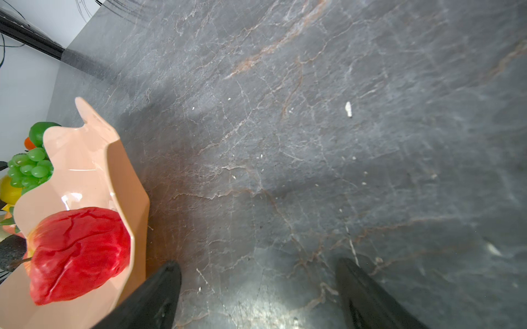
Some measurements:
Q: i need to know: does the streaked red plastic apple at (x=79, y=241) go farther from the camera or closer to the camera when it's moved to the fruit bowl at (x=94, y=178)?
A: Farther.
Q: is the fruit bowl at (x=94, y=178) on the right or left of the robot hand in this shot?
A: Left.
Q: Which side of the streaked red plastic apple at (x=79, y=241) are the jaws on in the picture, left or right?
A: Right.
